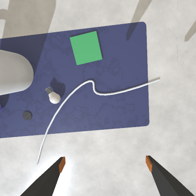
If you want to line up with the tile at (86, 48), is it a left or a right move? Left
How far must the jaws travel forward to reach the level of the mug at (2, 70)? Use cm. 4.9 centimeters
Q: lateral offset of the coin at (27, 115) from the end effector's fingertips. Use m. Left by 0.175 meters
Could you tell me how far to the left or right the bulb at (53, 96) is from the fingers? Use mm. Left by 105 millimeters
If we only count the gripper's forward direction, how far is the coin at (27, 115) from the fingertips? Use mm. 128 millimeters
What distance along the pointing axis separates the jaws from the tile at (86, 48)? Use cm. 11.8 centimeters
